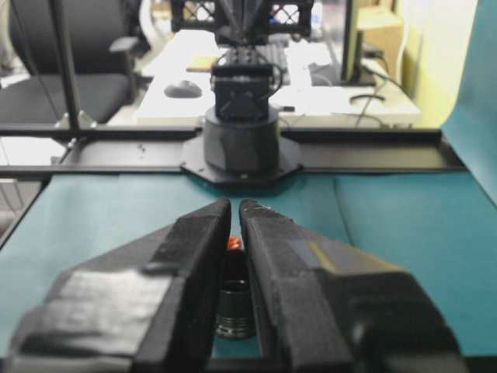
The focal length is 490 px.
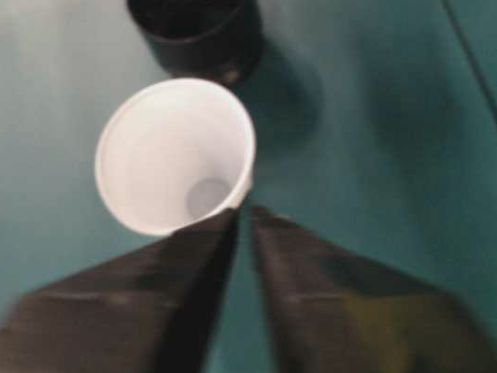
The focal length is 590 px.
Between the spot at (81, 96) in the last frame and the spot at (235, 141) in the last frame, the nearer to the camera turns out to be the spot at (235, 141) in the last frame.
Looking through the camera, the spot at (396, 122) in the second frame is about 34 centimeters away.
